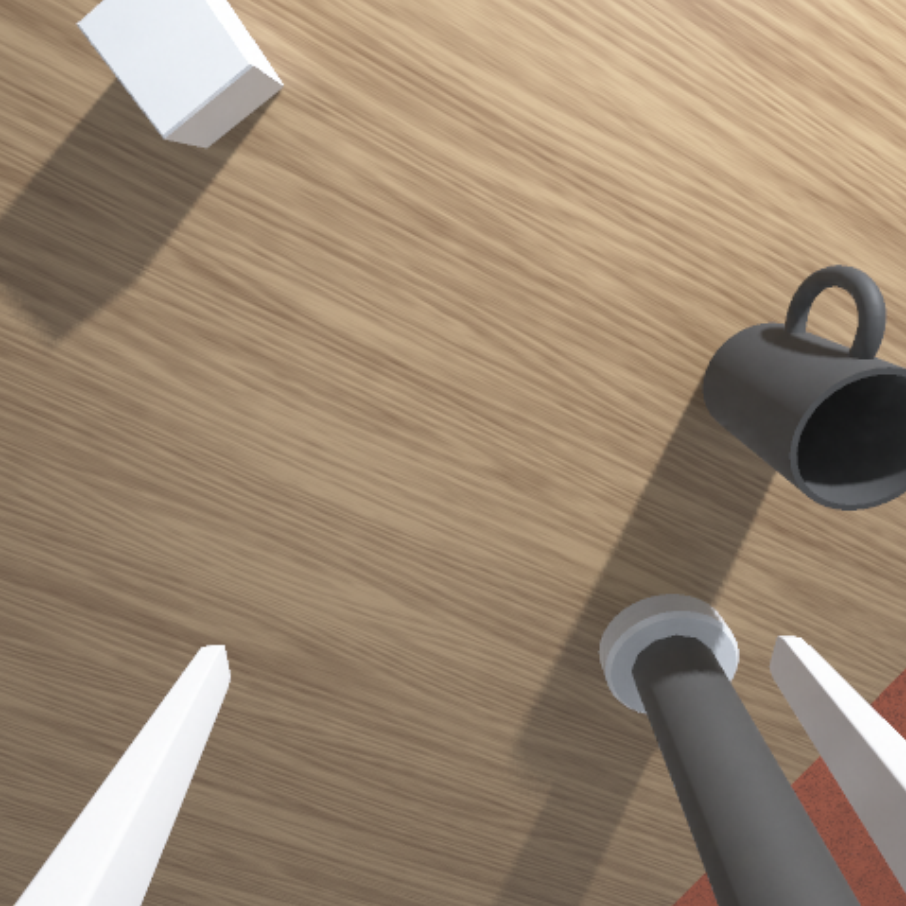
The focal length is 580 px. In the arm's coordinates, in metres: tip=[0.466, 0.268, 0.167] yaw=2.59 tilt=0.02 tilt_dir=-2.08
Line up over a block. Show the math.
Block: pixel (180, 50)
Going straight down, the gripper lands at: (464, 351)
Gap right in the picture ≈ -0.116 m
Gap up in the picture ≈ 0.139 m
Picture right, in the arm's axes = (cos(yaw), sin(yaw)) = (cos(2.59), sin(2.59)) = (-0.852, 0.524)
Picture up, in the arm's axes = (-sin(yaw), cos(yaw)) = (-0.524, -0.852)
Move = gap right · picture right + gap up · picture up = -0.116 · (-0.852, 0.524) + 0.139 · (-0.524, -0.852) = (0.026, -0.179) m
Target = tip + move = (0.466, 0.268) + (0.026, -0.179) = (0.492, 0.089) m
Distance to move = √(0.026² + (-0.179)²) = 0.181 m
Lined up already (within 0.02 m)? 0.181 ≥ 0.02, so no
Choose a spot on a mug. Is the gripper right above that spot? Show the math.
Mug: pixel (852, 426)
Going straight down, the gripper lands at: (464, 351)
Gap right in the picture ≈ 0.202 m
Gap up in the picture ≈ -0.032 m
Picture right, in the arm's axes = (cos(yaw), sin(yaw)) = (cos(2.59), sin(2.59)) = (-0.852, 0.524)
Picture up, in the arm's axes = (-sin(yaw), cos(yaw)) = (-0.524, -0.852)
Move = gap right · picture right + gap up · picture up = 0.202 · (-0.852, 0.524) + (-0.032) · (-0.524, -0.852) = (-0.155, 0.133) m
Target = tip + move = (0.466, 0.268) + (-0.155, 0.133) = (0.311, 0.401) m
Distance to move = √((-0.155)² + 0.133²) = 0.204 m
Lined up (within 0.02 m)? 0.204 ≥ 0.02, so no
